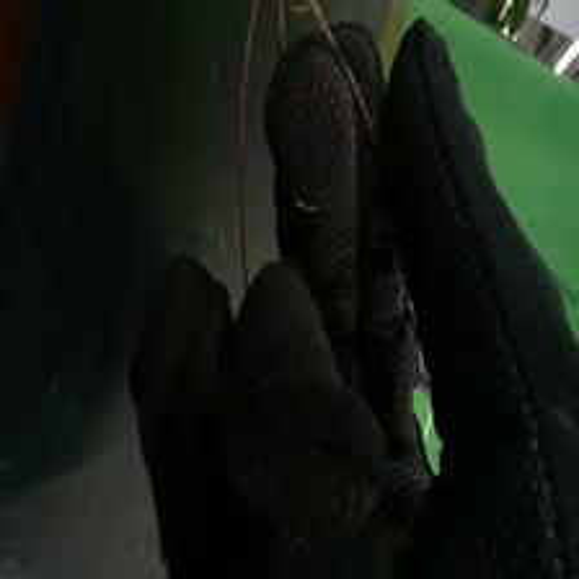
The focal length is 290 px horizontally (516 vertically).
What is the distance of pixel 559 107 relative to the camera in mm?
1060

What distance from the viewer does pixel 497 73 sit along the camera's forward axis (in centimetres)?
111.6

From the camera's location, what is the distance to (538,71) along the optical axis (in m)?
1.07

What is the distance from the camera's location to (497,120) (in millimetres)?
1129

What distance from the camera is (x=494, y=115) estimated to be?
1.13 metres

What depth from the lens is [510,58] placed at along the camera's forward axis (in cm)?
109.9

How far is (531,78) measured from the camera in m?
1.08

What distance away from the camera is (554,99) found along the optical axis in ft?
3.49

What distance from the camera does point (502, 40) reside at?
1.11 m
